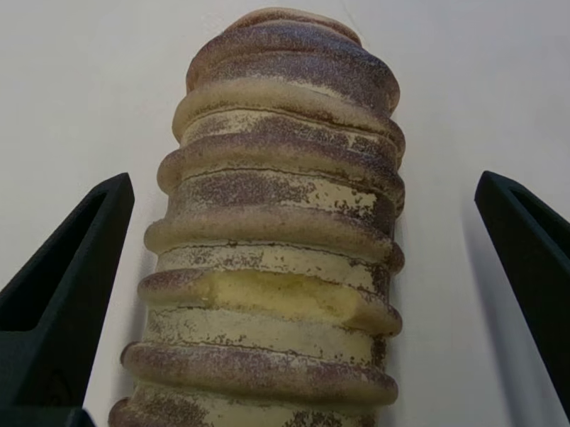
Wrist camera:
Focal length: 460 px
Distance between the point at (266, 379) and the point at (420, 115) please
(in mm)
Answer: 118 millimeters
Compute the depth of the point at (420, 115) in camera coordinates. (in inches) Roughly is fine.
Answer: 7 inches
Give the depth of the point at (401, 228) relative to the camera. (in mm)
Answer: 150 millimeters
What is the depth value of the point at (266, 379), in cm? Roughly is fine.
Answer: 9 centimeters
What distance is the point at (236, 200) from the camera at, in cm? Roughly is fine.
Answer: 10 centimeters
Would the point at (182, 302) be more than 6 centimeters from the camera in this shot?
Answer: Yep
